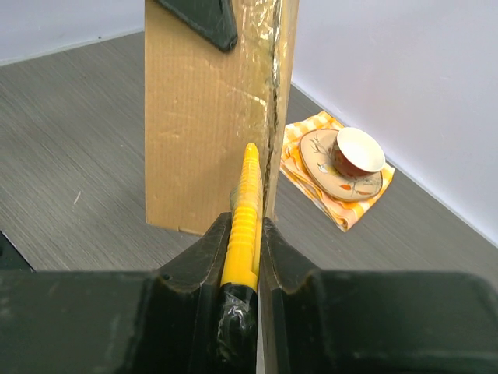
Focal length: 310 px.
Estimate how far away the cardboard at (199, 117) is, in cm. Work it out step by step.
True size ≈ 9.8 cm
Endpoints: (145, 117), (285, 117)
Size in the image = 285 − 145 = 140 px
Distance from the camera = focal length × true size ÷ size in the image = 310 × 9.8 ÷ 140 = 21.7 cm
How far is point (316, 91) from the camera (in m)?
0.82
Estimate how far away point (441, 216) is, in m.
0.71
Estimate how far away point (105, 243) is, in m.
0.44
